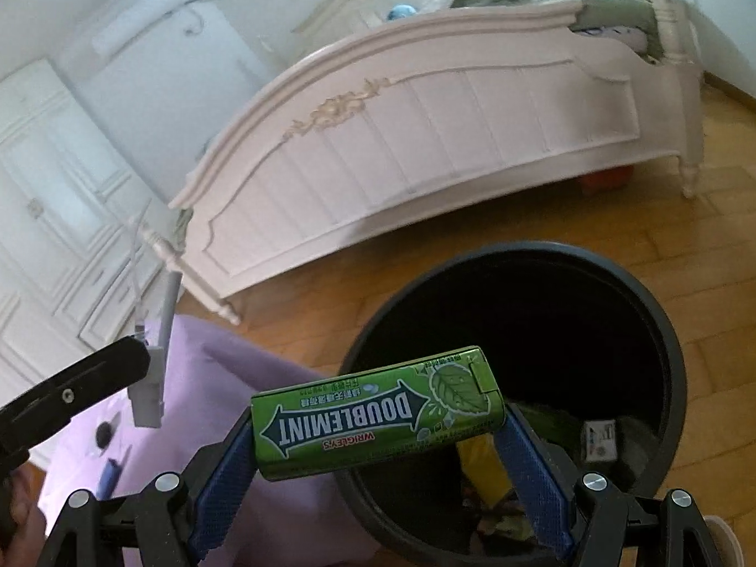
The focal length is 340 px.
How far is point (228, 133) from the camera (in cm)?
76.8
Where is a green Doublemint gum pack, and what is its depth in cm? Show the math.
Position in the image: (375, 414)
Edge pixels: (366, 371), (386, 460)
Size in the image = sqrt((386 - 366)^2 + (460 - 371)^2) = 91 px
Physical size: about 2.9 cm
Depth = focal length * physical size / size in the image = 340 * 2.9 / 91 = 10.8 cm
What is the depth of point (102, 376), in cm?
9.8
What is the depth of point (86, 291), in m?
1.644
